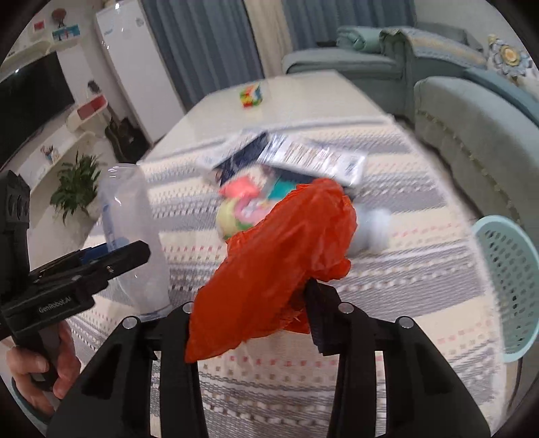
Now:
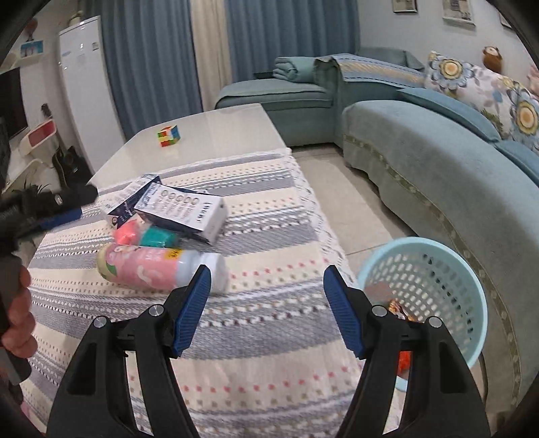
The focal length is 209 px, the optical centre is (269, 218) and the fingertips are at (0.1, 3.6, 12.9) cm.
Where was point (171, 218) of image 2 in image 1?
[310, 172]
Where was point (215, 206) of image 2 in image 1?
[363, 161]
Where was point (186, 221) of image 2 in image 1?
[332, 175]
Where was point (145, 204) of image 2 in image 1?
[271, 157]
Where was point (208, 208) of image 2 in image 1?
[355, 162]
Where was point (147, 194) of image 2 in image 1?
[271, 147]
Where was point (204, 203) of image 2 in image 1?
[350, 158]
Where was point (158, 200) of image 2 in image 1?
[288, 154]
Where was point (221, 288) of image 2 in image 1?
[384, 247]
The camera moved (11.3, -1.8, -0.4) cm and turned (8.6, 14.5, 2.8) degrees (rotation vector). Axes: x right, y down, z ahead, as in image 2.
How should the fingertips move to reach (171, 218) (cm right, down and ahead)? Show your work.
Same point in image 1: (310, 172)
Lens distortion: too large to triangulate
Estimated depth: about 24.7 cm
Right of the camera: about -12.5 cm
Down from the camera: about -0.1 cm
Offset = (right, down, depth) - fingertips = (-12.5, -0.1, 24.7) - (0.1, 3.6, 12.9) = (-12.6, -3.7, 11.8) cm
Between the fingers? no
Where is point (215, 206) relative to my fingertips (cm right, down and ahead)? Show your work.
Same point in image 1: (363, 161)
Lens distortion: too large to triangulate
Estimated depth: about 25.2 cm
Right of the camera = (x - centre x) * depth / focal length = (215 - 269) * 25.2 / 209 = -6.5 cm
Down from the camera = (y - centre y) * depth / focal length = (206 - 218) * 25.2 / 209 = -1.4 cm
Offset = (right, down, depth) - fingertips = (-6.5, -1.4, 25.2) - (0.1, 3.6, 12.9) = (-6.6, -5.0, 12.3) cm
Between the fingers? no
